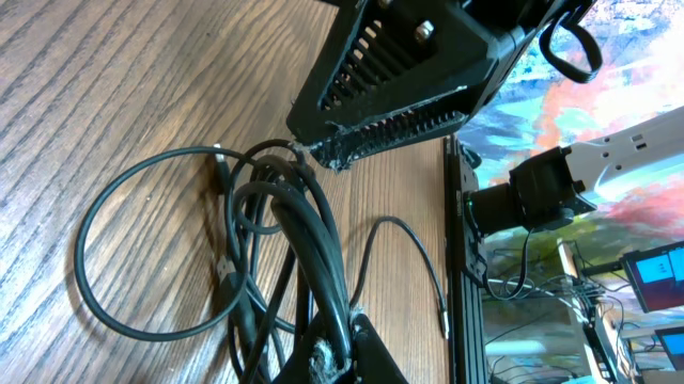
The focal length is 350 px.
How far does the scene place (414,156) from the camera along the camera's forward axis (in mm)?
471

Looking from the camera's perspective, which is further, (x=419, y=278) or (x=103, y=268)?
(x=419, y=278)

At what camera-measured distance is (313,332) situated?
0.073 metres

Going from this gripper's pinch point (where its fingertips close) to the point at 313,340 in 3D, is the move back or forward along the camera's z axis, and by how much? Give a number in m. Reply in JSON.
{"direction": "back", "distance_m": 0.026}

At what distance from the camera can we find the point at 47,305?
0.460 feet

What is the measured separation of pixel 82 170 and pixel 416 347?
0.312m

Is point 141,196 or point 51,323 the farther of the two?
point 141,196

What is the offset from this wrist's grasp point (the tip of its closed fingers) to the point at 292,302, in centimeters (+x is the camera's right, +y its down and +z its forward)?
(-3.4, 4.2, 14.4)

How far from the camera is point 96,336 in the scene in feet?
0.491

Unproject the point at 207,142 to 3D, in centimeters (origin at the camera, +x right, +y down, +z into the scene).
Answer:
(-8.7, -3.3, 22.3)

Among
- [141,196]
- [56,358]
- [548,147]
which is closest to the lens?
[56,358]

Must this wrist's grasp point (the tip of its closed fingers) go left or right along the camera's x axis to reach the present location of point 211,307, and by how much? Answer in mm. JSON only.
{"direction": "left", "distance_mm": 73}

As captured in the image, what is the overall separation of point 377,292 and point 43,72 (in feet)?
0.912

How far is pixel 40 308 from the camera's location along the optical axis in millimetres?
138

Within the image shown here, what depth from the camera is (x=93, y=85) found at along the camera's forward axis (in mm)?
178

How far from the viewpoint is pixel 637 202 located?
1211 millimetres

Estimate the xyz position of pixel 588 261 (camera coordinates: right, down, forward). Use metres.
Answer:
(1.085, 0.307, 1.523)

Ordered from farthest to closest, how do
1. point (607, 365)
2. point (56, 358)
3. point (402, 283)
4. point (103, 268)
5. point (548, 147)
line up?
point (607, 365)
point (548, 147)
point (402, 283)
point (103, 268)
point (56, 358)

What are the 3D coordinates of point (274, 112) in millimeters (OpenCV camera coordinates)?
(-56, -65, 281)

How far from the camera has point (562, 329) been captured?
139.5cm

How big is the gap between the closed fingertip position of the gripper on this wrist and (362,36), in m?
0.105

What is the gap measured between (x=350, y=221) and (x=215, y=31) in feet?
0.618

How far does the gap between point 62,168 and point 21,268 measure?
0.046m

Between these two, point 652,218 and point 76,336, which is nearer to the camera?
point 76,336

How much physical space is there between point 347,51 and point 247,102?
14.4cm

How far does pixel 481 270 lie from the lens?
1.509ft

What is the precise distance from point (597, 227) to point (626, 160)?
124.2 cm
